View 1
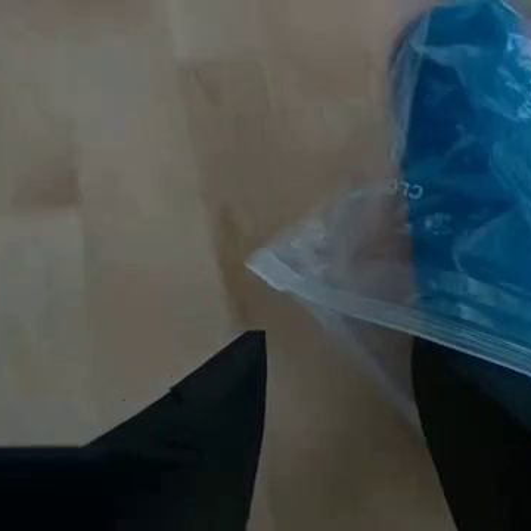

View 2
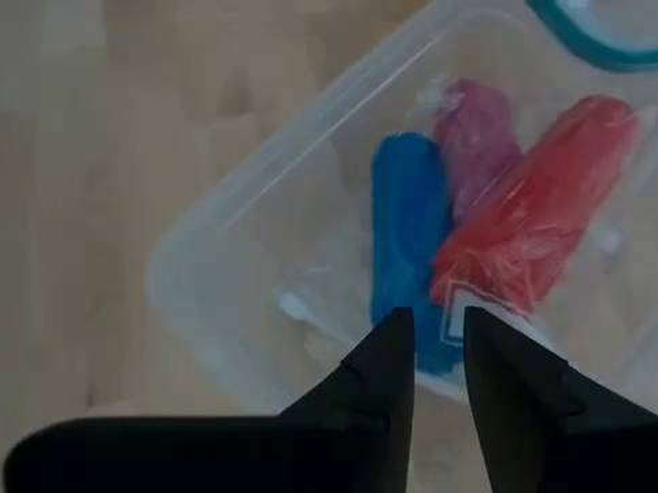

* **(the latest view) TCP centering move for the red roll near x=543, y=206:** right by 4.5 cm, up by 1.2 cm
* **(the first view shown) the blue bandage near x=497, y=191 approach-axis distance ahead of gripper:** 1.4 cm
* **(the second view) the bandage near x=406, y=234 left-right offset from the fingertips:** left by 0.7 cm
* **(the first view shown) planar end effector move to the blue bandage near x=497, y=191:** right by 3.6 cm, up by 3.4 cm
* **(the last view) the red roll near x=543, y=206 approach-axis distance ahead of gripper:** 6.7 cm
